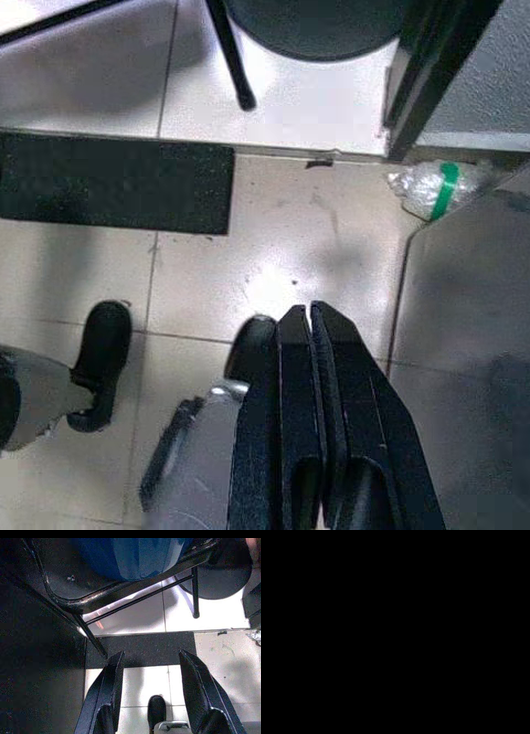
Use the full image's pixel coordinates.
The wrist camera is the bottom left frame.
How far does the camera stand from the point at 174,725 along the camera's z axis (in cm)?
32.9

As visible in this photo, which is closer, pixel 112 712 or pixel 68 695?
pixel 112 712

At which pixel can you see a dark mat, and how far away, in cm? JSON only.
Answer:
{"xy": [140, 648], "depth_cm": 67.1}

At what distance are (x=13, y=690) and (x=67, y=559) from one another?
278mm

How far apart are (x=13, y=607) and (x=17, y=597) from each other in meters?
0.03

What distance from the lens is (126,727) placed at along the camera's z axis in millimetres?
622

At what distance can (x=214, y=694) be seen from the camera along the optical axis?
7.2 cm

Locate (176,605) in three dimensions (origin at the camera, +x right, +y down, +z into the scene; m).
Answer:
(0.185, -0.127, 0.701)

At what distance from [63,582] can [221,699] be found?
331mm

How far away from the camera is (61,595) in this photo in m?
0.31

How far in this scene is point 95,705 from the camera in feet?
0.23

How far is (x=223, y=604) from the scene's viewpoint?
683 millimetres

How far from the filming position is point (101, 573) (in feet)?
1.02

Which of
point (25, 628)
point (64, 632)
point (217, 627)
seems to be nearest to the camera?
point (25, 628)

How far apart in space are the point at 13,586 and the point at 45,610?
0.10 m

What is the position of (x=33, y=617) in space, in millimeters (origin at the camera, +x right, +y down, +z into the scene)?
(-231, -41, 381)

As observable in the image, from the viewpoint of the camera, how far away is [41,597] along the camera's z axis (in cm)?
41.6

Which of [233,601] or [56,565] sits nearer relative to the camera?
[56,565]
